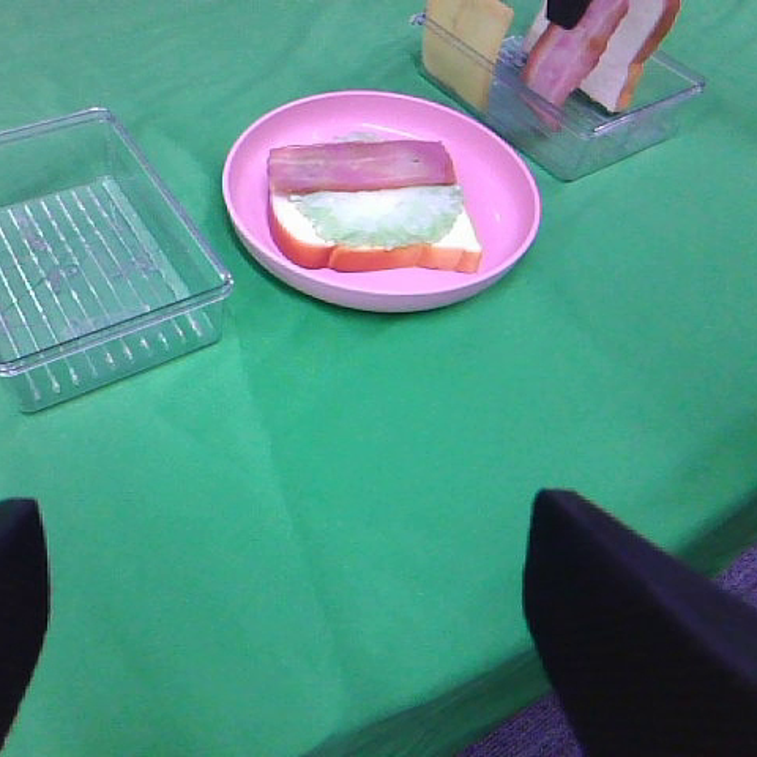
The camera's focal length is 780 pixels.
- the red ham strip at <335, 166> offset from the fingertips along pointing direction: 43.6 cm
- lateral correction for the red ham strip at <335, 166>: right
